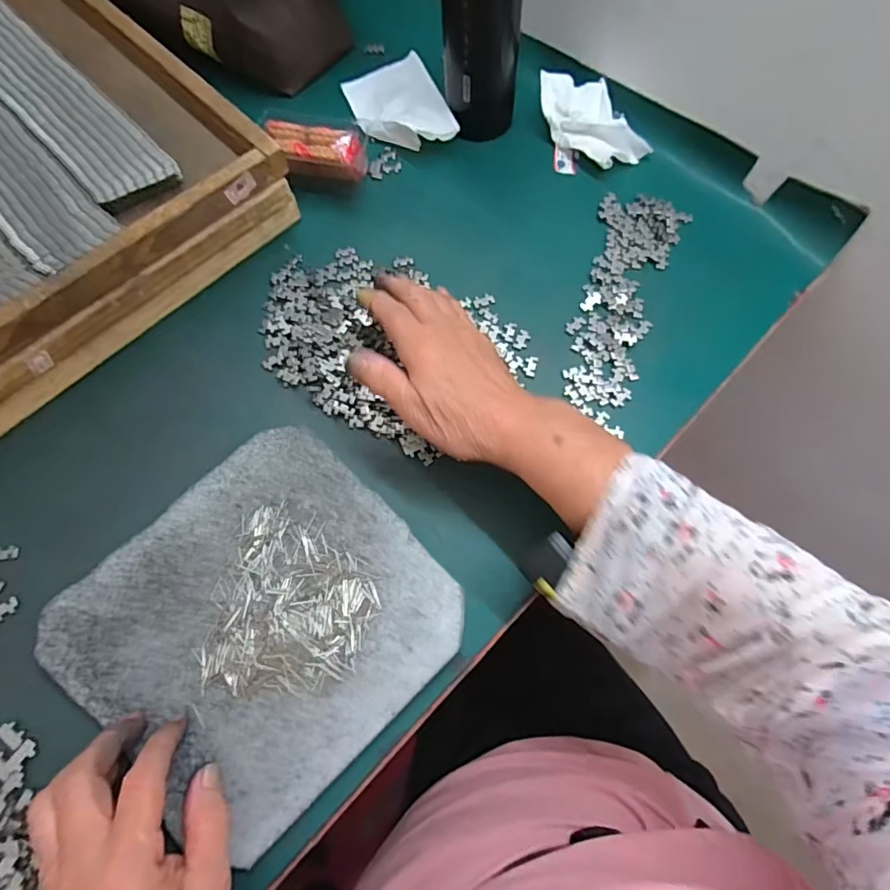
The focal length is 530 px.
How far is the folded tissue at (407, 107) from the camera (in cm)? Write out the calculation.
Endpoints: (380, 68), (418, 152)
Actual span ≈ 8.8 cm
Span in pixels = √((418 - 380)² + (152 - 68)²) = 92 px
Depth = focal length × actual span / span in pixels = 530 × 8.8 / 92 = 50.7 cm
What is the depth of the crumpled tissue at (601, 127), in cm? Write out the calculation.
Endpoints: (542, 70), (611, 168)
Actual span ≈ 10.9 cm
Span in pixels = √((611 - 542)² + (168 - 70)²) = 120 px
Depth = focal length × actual span / span in pixels = 530 × 10.9 / 120 = 48.1 cm
